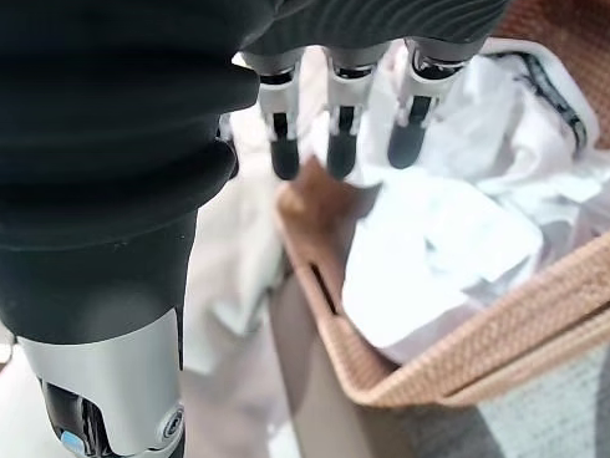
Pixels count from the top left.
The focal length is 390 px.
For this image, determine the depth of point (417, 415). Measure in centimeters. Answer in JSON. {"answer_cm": 52.1}
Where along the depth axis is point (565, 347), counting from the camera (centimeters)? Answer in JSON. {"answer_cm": 36.6}
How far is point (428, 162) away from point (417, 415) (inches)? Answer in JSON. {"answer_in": 13.7}
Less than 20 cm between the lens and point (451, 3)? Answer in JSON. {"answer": true}
